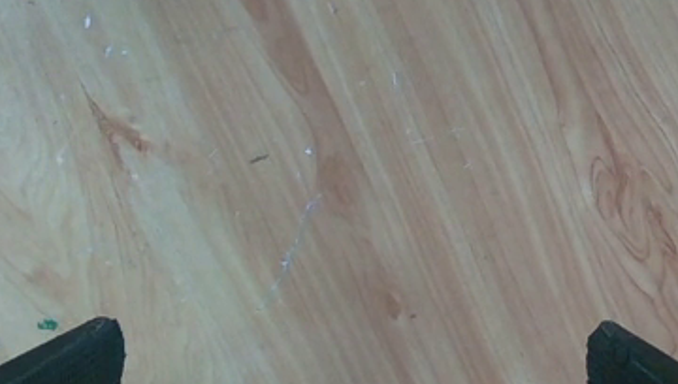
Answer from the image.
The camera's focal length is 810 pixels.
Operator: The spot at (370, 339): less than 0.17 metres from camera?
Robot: No.
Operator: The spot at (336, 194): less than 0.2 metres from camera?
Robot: No.
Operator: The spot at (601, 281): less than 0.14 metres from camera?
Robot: No.
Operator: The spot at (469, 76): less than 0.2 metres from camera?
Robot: No.
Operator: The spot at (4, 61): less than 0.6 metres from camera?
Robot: Yes.
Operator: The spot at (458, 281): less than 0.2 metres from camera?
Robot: No.
